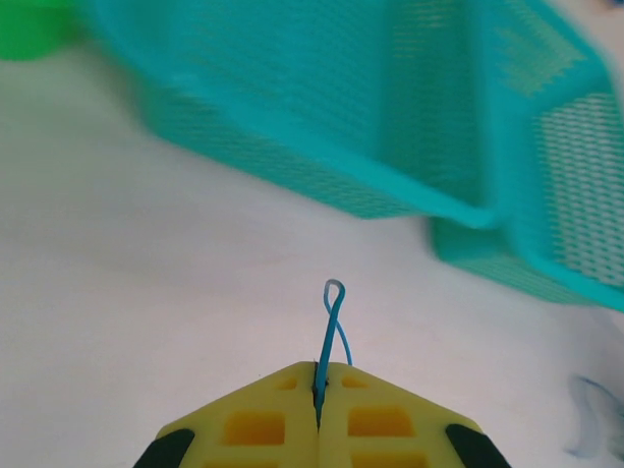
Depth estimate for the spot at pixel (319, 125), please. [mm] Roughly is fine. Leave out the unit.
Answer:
342
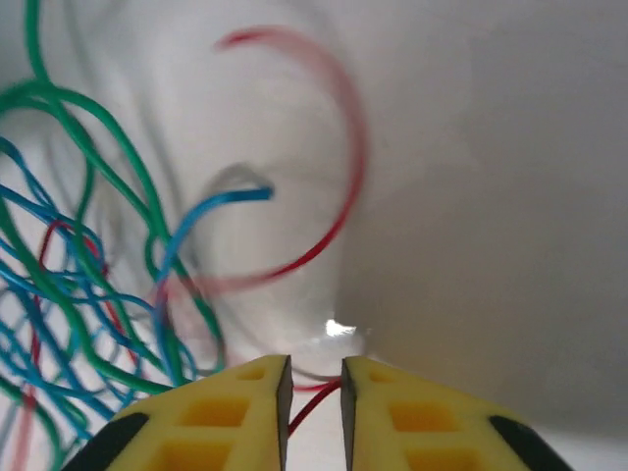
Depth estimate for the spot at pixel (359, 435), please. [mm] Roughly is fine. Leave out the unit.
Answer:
64
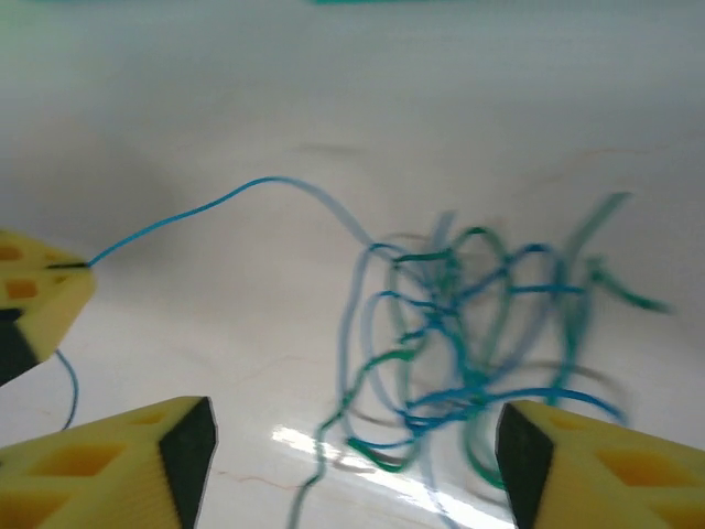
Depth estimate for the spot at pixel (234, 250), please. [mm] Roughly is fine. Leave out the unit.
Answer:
251
